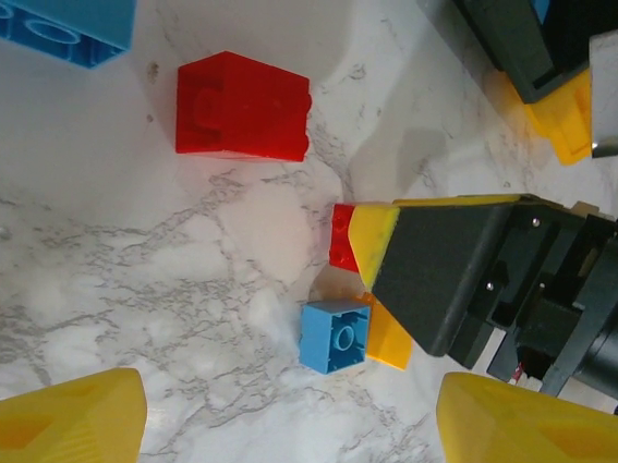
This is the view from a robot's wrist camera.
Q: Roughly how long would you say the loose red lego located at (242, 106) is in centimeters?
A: 4.9 cm
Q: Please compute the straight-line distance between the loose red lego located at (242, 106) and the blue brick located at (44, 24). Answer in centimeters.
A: 5.9 cm
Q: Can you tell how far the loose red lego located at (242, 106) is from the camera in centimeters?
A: 14.2 cm
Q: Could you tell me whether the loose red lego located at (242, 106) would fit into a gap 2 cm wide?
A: no
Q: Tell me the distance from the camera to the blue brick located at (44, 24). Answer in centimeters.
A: 11.2 cm
